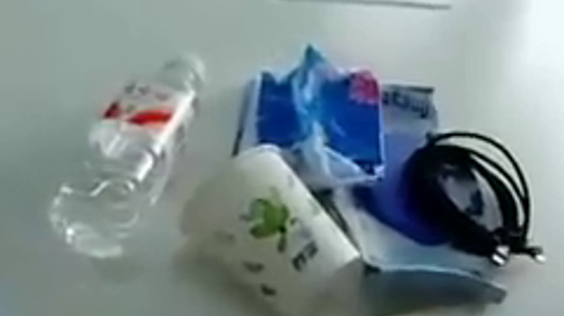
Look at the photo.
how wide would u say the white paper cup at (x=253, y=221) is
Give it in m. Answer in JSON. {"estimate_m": 0.058}
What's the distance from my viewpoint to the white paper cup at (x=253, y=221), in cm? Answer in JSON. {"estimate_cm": 24.5}
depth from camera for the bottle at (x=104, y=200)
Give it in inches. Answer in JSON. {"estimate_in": 11.0}
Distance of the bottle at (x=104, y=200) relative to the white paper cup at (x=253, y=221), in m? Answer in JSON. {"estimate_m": 0.092}
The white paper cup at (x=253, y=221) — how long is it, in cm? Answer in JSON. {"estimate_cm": 8.3}
